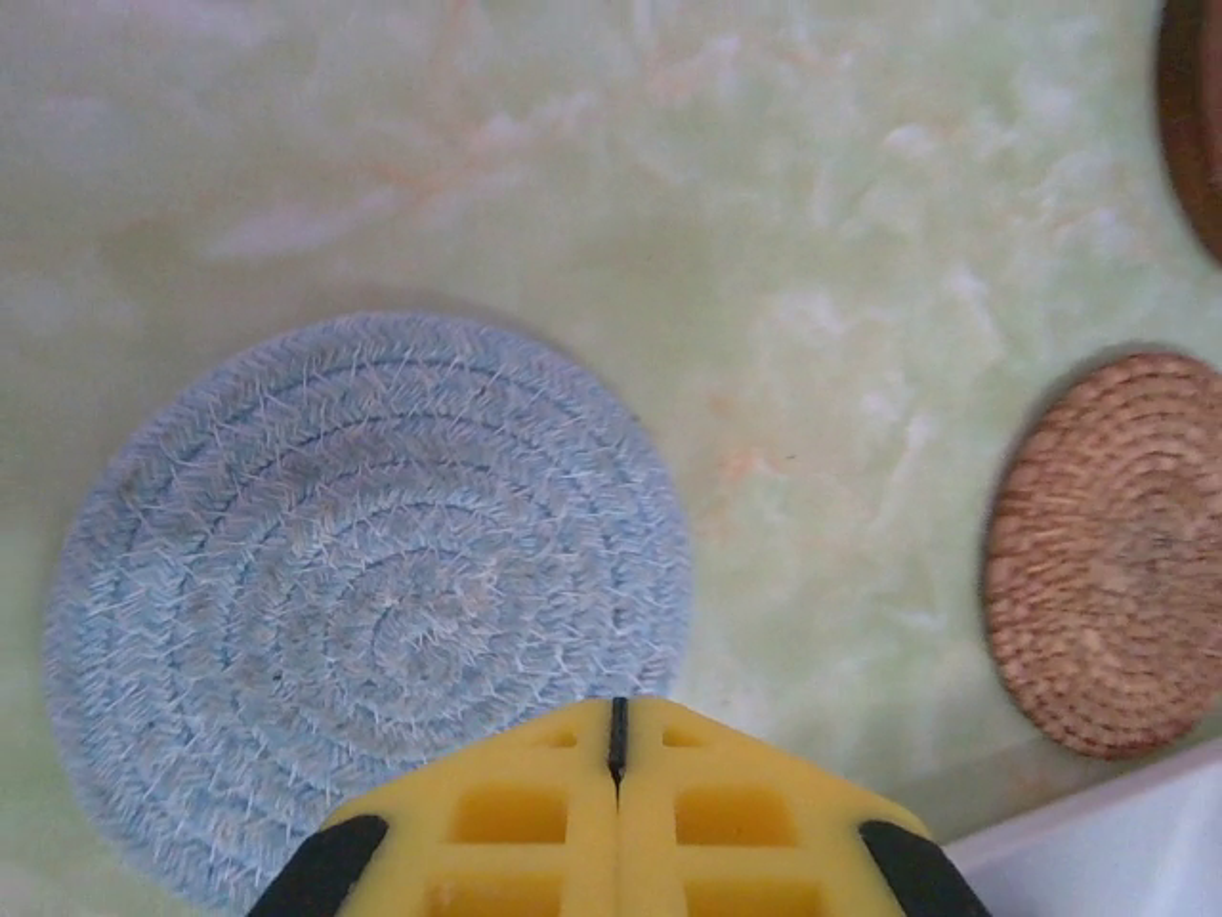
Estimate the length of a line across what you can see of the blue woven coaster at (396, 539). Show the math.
True size ≈ 10.4 cm
Edges: (54, 729), (639, 426)
Size in pixels = √((639 − 54)² + (729 − 426)²) = 659 px
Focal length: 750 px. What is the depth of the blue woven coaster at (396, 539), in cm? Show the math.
Distance from the camera = focal length × true size / size in pixels = 750 × 10.4 / 659 = 11.8 cm
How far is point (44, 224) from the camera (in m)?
0.110
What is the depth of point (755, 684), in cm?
16.2
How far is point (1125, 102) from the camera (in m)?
0.183
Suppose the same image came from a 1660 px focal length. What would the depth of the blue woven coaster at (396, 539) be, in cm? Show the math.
Distance from the camera = focal length × true size / size in pixels = 1660 × 10.4 / 659 = 26.2 cm
